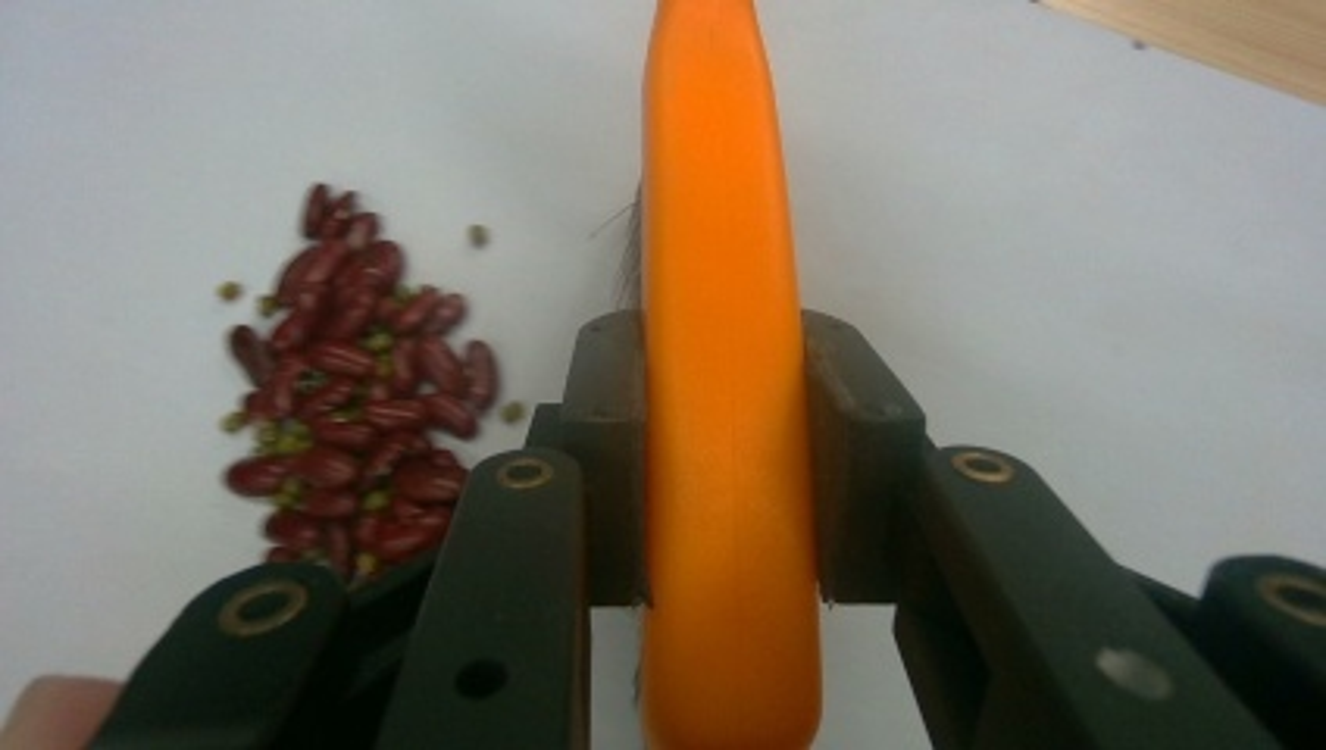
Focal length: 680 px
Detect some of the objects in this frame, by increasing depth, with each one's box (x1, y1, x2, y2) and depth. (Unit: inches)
- red kidney bean: [263, 509, 322, 553], 5.7 in
- red kidney bean: [300, 488, 360, 519], 5.8 in
- red kidney bean: [291, 444, 360, 488], 5.8 in
- red kidney bean: [391, 459, 466, 503], 5.9 in
- red kidney bean: [225, 456, 291, 497], 5.9 in
- red kidney bean: [306, 416, 378, 450], 5.9 in
- red kidney bean: [363, 400, 428, 431], 6.0 in
- red kidney bean: [297, 378, 357, 422], 6.1 in
- red kidney bean: [419, 394, 478, 438], 6.1 in
- red kidney bean: [306, 341, 375, 378], 6.2 in
- red kidney bean: [388, 338, 419, 397], 6.2 in
- red kidney bean: [319, 288, 375, 341], 6.3 in
- red kidney bean: [228, 325, 272, 384], 6.3 in
- red kidney bean: [416, 338, 466, 397], 6.3 in
- red kidney bean: [463, 341, 497, 409], 6.4 in
- red kidney bean: [388, 284, 441, 334], 6.6 in
- red kidney bean: [422, 294, 469, 334], 6.6 in
- red kidney bean: [344, 212, 378, 250], 6.8 in
- red kidney bean: [300, 184, 332, 238], 7.0 in

